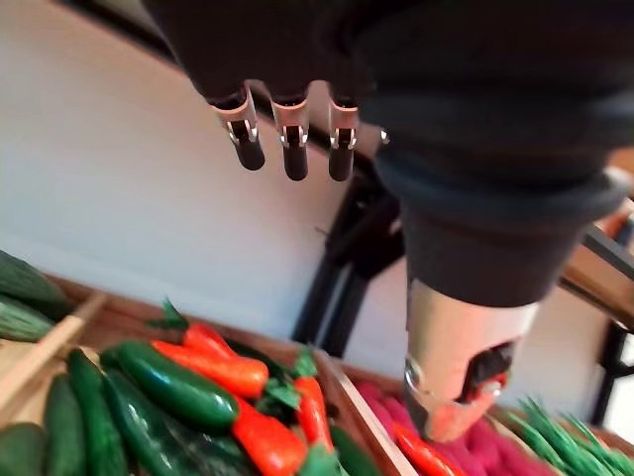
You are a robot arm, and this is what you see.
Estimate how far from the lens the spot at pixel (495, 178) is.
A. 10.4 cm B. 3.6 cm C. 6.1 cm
C.
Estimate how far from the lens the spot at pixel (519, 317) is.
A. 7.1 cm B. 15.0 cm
A.
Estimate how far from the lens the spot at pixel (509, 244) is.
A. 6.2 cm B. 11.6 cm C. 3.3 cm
A.
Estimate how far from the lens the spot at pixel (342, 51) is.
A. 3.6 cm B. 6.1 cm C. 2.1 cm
B.
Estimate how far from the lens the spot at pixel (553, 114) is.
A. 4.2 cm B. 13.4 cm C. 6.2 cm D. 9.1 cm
A.
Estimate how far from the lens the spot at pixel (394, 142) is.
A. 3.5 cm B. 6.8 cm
B.
